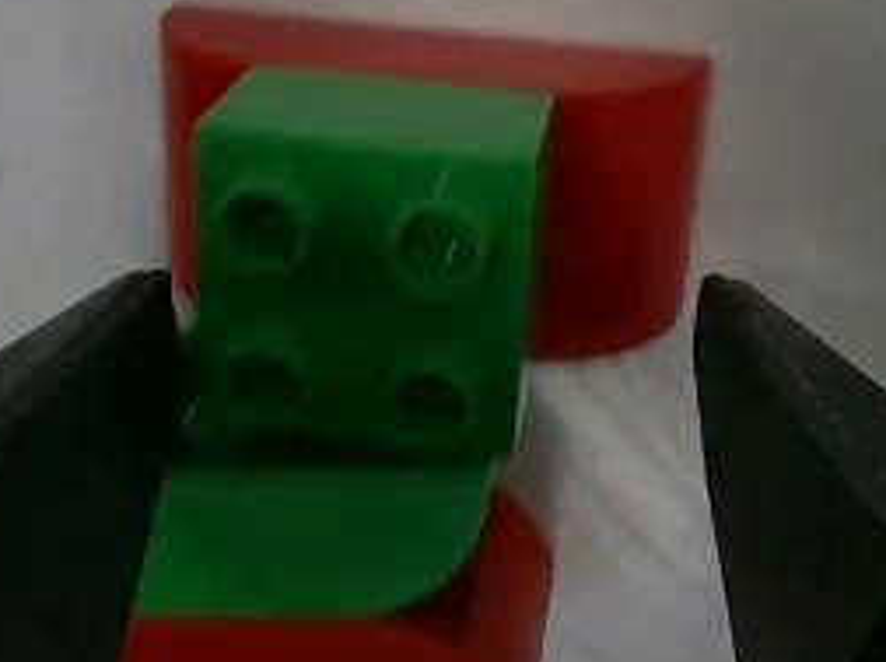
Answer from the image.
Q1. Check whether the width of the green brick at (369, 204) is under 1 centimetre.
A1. No.

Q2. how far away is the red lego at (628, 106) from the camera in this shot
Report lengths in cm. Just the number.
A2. 14

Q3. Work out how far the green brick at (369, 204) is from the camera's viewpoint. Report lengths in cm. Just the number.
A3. 13

